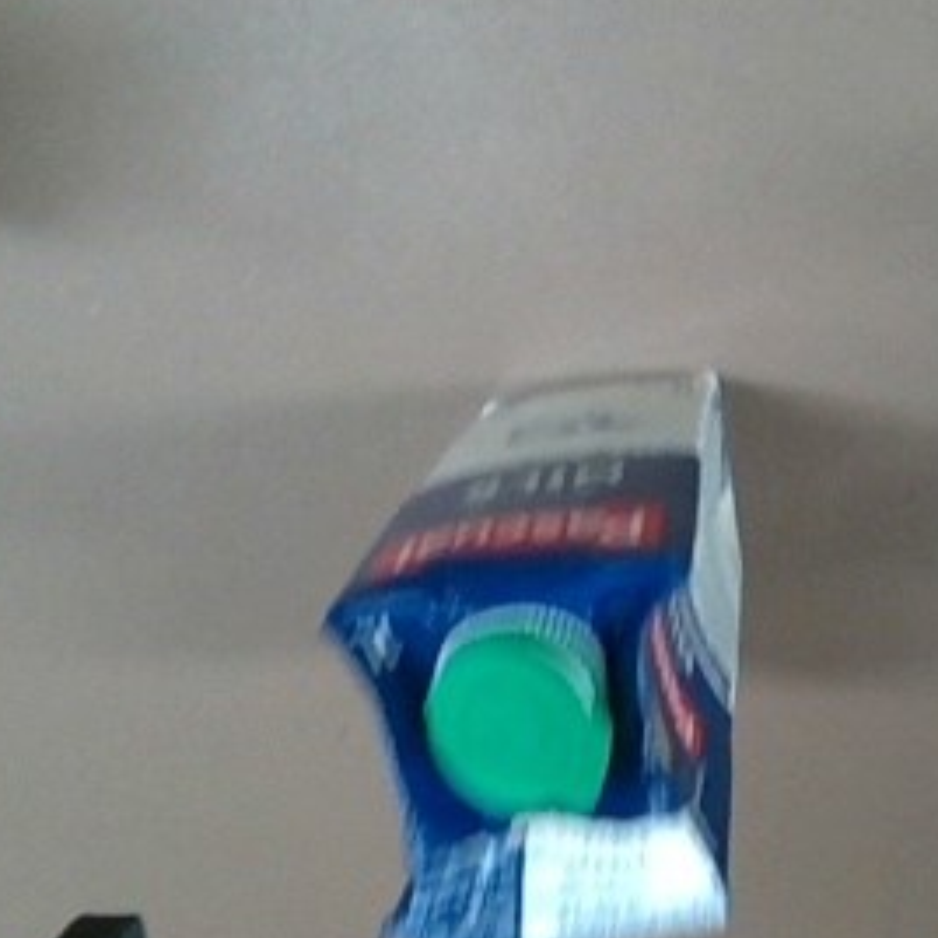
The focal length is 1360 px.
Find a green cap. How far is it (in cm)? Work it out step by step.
Position in the image: (519, 694)
Endpoints: (512, 606), (522, 813)
Apparent size = sqrt((522 - 512)^2 + (813 - 606)^2) = 207 px
Real size ≈ 3.6 cm
Depth = focal length * real size / apparent size = 1360 * 3.6 / 207 = 23.7 cm
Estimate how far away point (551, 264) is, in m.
0.41
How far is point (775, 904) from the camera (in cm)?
46.5
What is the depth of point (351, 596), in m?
0.25
